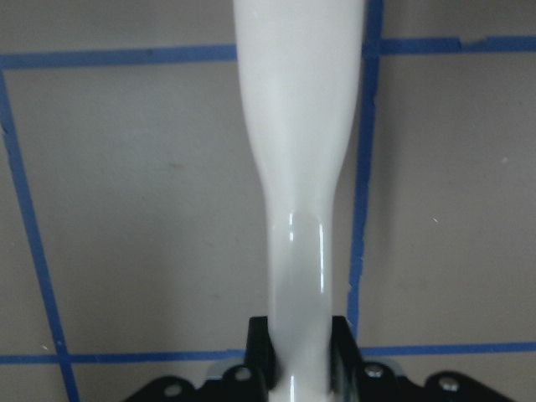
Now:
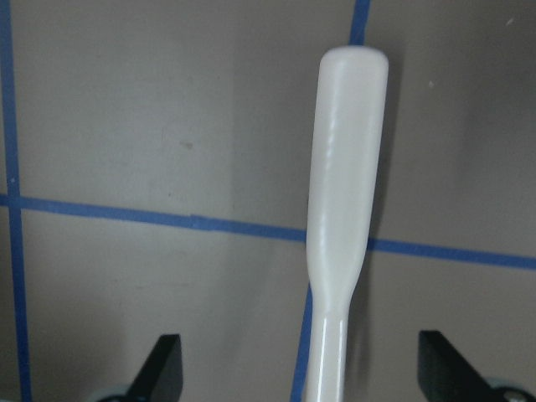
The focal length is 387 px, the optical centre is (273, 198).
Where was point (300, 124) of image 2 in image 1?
hidden
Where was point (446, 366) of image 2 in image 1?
on the gripper
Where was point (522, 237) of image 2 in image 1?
out of view
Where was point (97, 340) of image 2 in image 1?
out of view
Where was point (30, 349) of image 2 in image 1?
out of view
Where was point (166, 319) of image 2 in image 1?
out of view
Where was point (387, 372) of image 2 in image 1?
out of view
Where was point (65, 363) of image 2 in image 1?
out of view
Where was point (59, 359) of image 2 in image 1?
out of view
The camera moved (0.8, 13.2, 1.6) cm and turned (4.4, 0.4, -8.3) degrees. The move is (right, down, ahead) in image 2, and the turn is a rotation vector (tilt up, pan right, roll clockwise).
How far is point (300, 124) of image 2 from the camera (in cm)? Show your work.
Match in image 1: hidden, so can't triangulate
Depth ~ 27.2 cm
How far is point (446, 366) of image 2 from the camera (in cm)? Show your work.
Match in image 1: it moves with the camera, so can't triangulate
Depth ~ 12.2 cm
